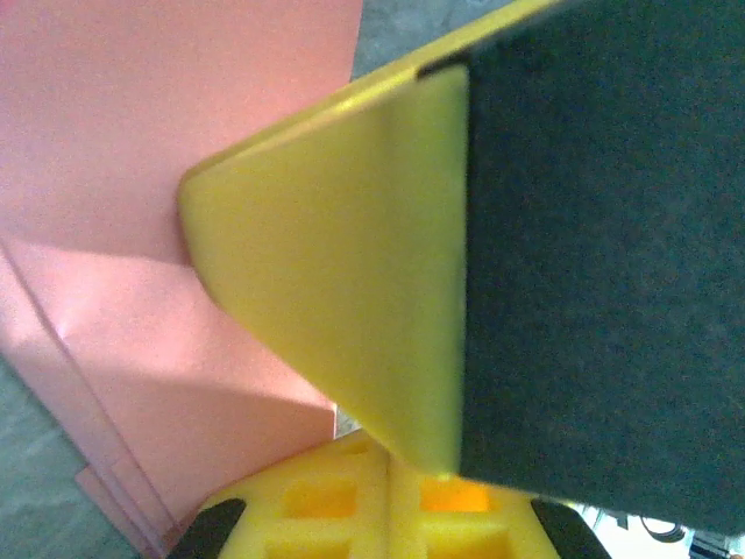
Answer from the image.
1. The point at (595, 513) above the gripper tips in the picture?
no
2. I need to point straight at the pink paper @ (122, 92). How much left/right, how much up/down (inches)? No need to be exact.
left 1 inch, then up 3 inches
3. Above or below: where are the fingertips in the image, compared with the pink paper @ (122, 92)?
below
